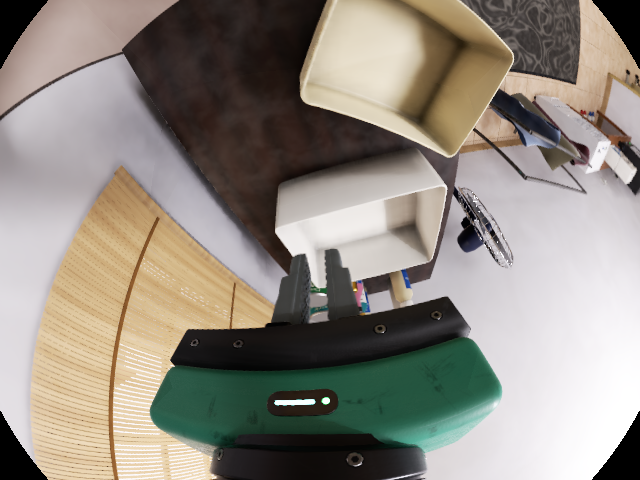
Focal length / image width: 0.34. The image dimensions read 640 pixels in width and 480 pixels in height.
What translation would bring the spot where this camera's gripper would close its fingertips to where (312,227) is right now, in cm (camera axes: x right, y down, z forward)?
(-1.5, -4.4, 31.2)

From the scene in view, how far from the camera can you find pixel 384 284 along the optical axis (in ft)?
2.483

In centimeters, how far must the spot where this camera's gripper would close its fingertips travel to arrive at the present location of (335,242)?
36.5

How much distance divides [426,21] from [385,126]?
193mm

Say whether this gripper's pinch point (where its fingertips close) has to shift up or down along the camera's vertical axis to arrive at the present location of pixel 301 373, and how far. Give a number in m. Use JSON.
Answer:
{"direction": "down", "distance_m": 0.022}

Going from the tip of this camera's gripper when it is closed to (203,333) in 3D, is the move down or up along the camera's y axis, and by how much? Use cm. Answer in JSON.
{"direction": "down", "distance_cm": 2.2}

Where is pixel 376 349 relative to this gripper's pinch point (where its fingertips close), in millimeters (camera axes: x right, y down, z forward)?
(19, 16, -105)

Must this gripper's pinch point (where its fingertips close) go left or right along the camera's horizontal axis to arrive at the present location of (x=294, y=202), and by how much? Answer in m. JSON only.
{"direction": "left", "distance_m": 0.037}

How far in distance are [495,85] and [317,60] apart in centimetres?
22.3

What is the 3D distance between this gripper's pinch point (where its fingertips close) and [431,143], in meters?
0.208

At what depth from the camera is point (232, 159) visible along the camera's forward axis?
1.072ft

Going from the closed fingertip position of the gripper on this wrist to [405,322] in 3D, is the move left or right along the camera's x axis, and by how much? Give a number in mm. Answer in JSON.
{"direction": "right", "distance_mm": 31}

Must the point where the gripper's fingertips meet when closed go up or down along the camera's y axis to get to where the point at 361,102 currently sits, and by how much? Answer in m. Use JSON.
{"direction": "up", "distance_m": 0.198}

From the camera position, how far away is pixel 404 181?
287 mm

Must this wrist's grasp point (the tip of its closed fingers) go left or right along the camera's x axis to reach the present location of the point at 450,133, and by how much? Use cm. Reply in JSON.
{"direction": "right", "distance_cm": 17.4}

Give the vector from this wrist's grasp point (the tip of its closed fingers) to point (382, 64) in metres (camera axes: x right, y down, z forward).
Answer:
(0.086, -0.255, 0.057)

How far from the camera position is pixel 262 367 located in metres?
0.059

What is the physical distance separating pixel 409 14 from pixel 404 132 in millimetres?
182

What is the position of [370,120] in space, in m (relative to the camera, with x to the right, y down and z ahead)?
(0.051, -0.120, 0.193)

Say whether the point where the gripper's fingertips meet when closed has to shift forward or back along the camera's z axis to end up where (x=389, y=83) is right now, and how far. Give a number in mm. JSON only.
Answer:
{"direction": "forward", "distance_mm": 79}
